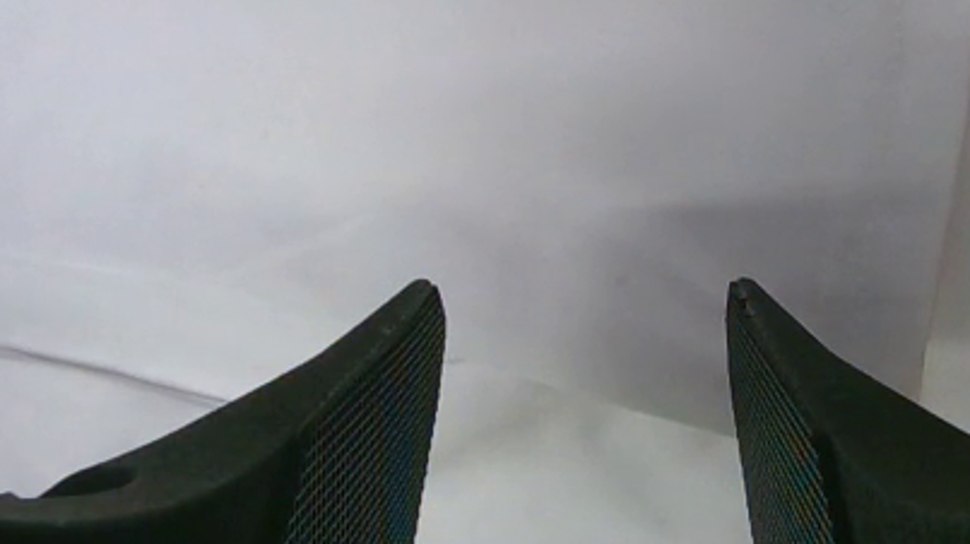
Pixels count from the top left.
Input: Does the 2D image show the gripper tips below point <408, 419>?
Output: no
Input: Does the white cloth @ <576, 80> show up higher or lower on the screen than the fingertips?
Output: higher
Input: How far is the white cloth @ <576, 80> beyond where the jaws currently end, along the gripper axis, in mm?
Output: 48 mm
